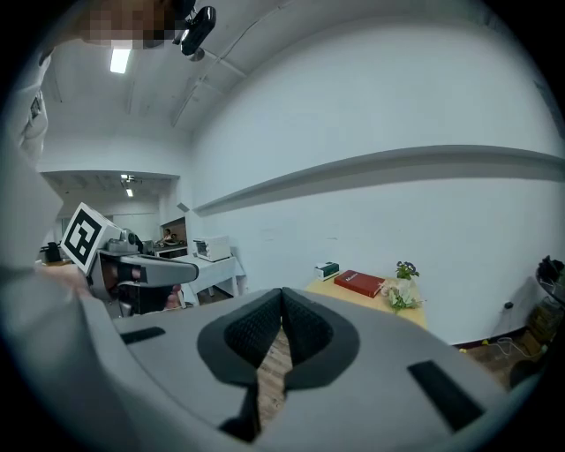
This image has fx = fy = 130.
Where along the depth axis is the book at x=358, y=282, counting from the camera, in inches? Just the number.
24.8

What's the camera's distance to the spot at pixel x=363, y=199, in inches? Just the number.
30.7

In terms of distance to the camera, which is greater: the spot at pixel x=252, y=244 or the spot at pixel x=289, y=245?
spot at pixel x=252, y=244

Distance from camera to the spot at pixel x=280, y=110: does it exceed 24 in?
yes

please estimate depth for the spot at pixel x=284, y=118
Answer in inches. Just the number.
36.1

What's the distance to the spot at pixel x=250, y=220 from the camera position, in inches? Just the number.
55.6

Estimate the distance from the camera to the spot at pixel x=212, y=114. Answer in inches. Just the number.
65.7

Can you measure the spot at pixel x=280, y=110 to the book at x=358, y=282, in inches? Just the number.
54.8

